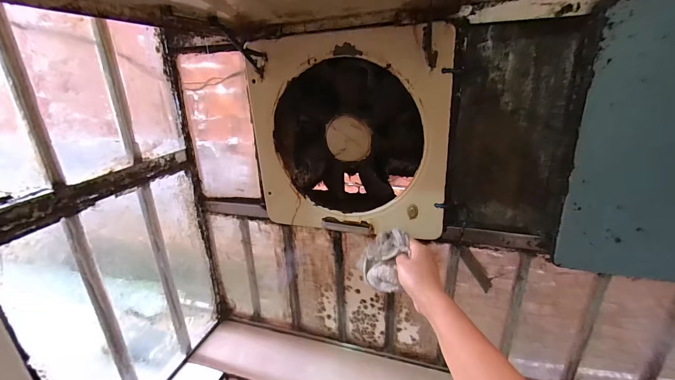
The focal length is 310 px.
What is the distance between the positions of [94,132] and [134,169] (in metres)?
0.083

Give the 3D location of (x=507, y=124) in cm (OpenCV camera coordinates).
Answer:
(25.4, -9.7, 46.6)

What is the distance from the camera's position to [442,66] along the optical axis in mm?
425

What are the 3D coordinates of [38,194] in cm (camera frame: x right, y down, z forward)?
(-38.0, 0.6, 39.8)

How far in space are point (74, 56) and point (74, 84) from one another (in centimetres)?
3.7

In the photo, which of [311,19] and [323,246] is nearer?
[311,19]

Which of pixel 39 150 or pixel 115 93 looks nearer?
pixel 39 150

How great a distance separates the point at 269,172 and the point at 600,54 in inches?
19.14

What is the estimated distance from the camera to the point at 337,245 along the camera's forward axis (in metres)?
0.602

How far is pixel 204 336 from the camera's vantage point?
714 millimetres

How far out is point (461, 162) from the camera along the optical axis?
0.511 m

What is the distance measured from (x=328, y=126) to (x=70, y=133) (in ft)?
1.195

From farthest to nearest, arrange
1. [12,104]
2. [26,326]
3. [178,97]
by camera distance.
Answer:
1. [178,97]
2. [26,326]
3. [12,104]

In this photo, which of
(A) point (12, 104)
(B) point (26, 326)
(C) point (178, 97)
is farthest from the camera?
(C) point (178, 97)

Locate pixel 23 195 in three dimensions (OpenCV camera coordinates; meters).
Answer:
(-0.384, 0.007, 0.383)

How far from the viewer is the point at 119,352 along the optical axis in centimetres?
52.9

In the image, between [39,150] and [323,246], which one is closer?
[39,150]

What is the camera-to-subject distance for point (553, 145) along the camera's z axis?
0.448m

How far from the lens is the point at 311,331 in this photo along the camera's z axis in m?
0.702

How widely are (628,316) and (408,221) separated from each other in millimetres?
1342

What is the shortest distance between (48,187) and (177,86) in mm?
266

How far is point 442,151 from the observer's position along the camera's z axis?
462 mm

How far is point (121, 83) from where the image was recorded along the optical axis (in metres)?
0.488
